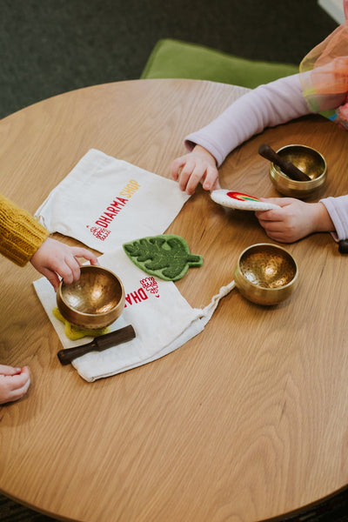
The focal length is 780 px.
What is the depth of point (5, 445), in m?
0.934
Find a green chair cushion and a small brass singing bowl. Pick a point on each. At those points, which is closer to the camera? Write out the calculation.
Green chair cushion: pixel (210, 65), depth ≈ 151.7 cm
Small brass singing bowl: pixel (91, 298), depth ≈ 102.9 cm
Depths: 102.9 < 151.7
Closer to the camera: small brass singing bowl
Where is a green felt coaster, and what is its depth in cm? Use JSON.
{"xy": [163, 256], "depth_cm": 108.8}
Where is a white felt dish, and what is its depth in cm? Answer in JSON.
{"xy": [240, 201], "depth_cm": 108.9}
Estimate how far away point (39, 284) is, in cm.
106.1
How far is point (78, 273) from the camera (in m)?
1.029
